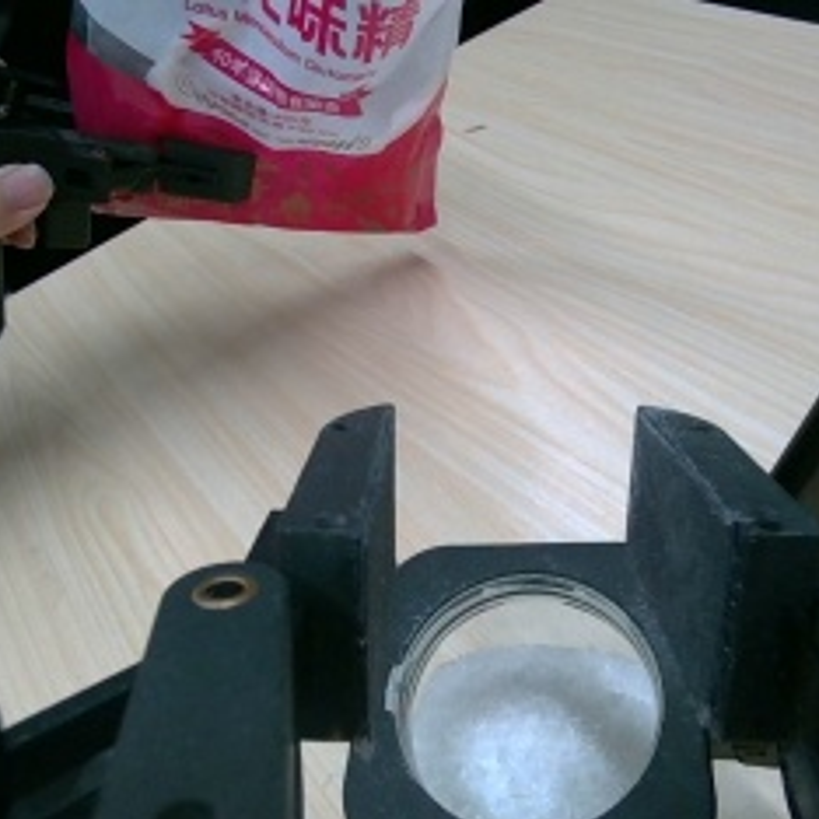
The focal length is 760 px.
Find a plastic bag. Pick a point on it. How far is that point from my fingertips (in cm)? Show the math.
Where the fingertips would meet: pixel (510, 463), depth ≈ 11.2 cm
Plastic bag: pixel (288, 78), depth ≈ 29.7 cm
Forward = object depth − fingertip depth = 29.7 − 11.2 = 18.5 cm
Right of the fingertips ≈ -7.2 cm
Down from the fingertips ≈ -14.0 cm
Straight-line distance = √(forward² + right² + down²) = √(18.5² + (-7.2)² + (-14.0)²) = 24.3 cm
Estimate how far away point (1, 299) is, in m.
0.33
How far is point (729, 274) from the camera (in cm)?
35.8
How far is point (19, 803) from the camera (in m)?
0.06
